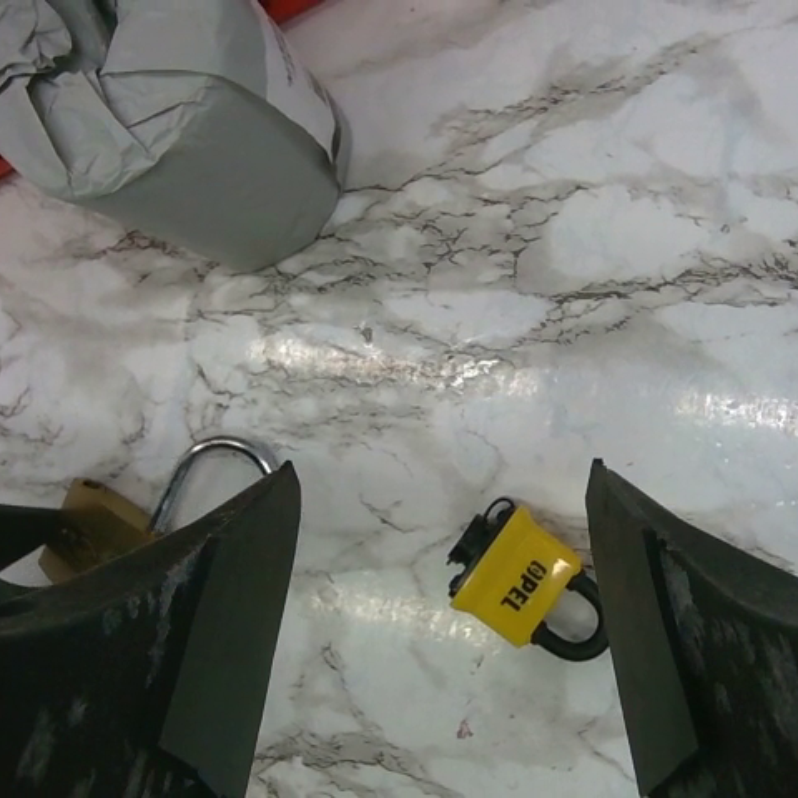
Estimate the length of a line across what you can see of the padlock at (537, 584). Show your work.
Real size ≈ 4.3 cm
Opposite edges: (504, 637), (563, 544)
Size in pixels = √((563 − 504)² + (637 − 544)²) = 110 px
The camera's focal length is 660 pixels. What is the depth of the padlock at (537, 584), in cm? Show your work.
Depth = focal length × real size ÷ size in pixels = 660 × 4.3 ÷ 110 = 25.8 cm
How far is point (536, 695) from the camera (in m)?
0.278
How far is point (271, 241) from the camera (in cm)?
29.9
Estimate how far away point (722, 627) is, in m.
0.071
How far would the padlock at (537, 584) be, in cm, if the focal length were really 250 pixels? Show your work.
Depth = focal length × real size ÷ size in pixels = 250 × 4.3 ÷ 110 = 9.8 cm
